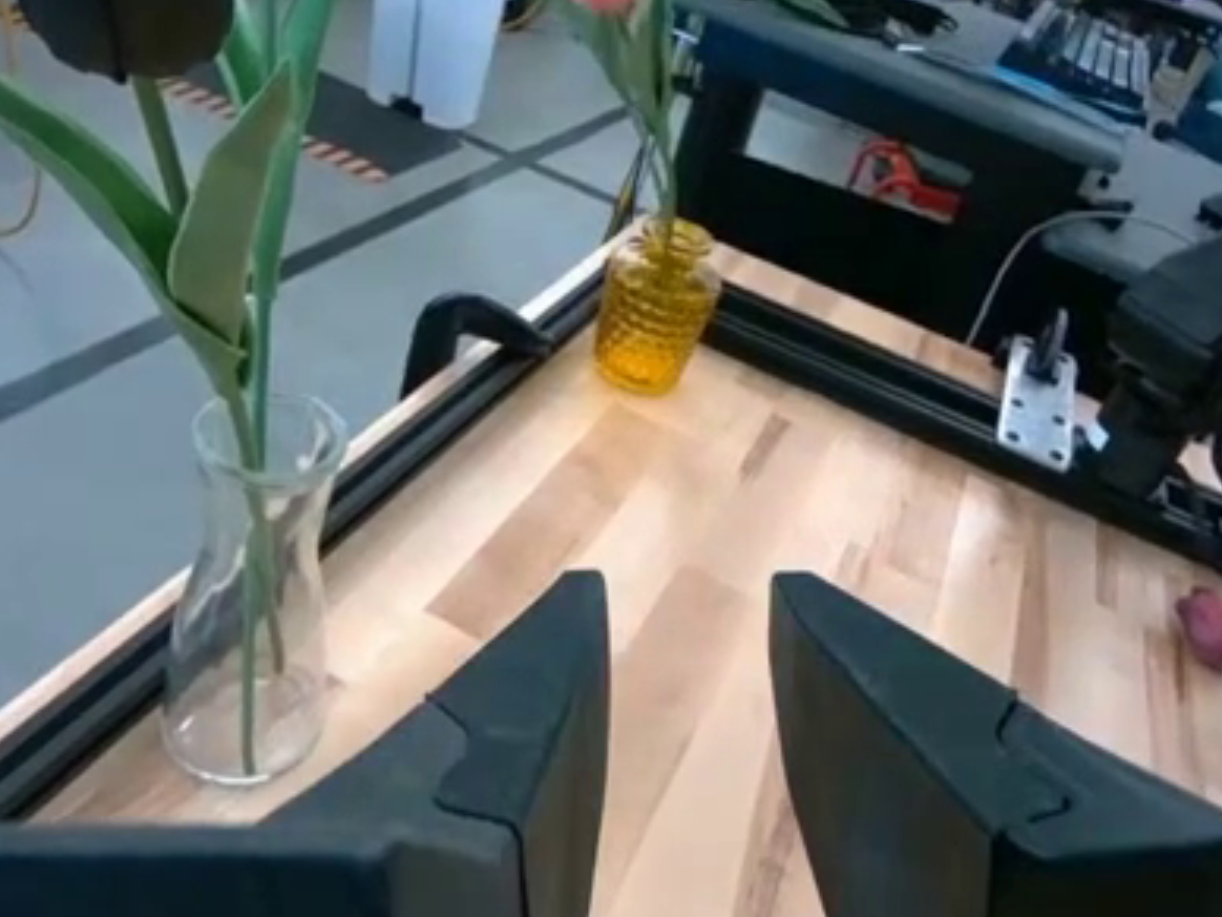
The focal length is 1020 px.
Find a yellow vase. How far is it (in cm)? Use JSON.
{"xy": [659, 297], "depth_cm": 62.1}
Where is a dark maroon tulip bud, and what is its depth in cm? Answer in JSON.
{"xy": [1217, 628], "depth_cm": 56.3}
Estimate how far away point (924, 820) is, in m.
0.07
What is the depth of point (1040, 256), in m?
0.94
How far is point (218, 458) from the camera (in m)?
0.30
